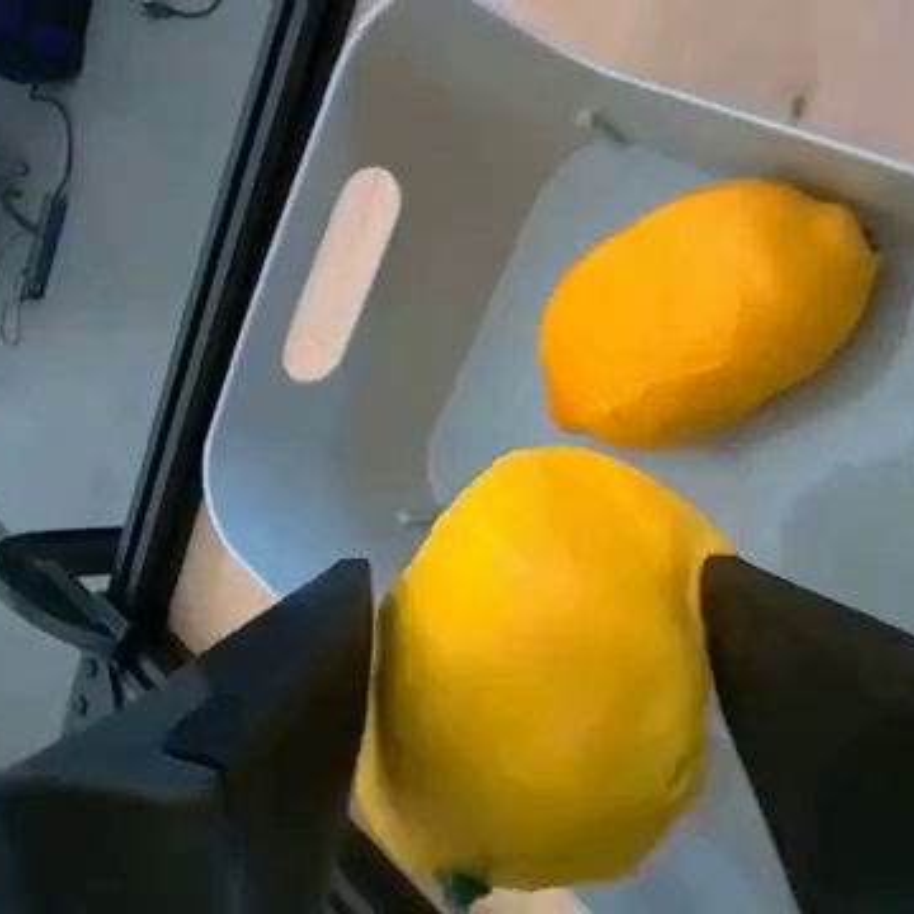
If a tape measure were stretched from the yellow lemon at column 544, row 666 to the orange lemon at column 707, row 303, which way would it unroll in the image, left or right? -> right
Which side of the yellow lemon at column 544, row 666 is the orange lemon at column 707, row 303 not on, right or left? -> left
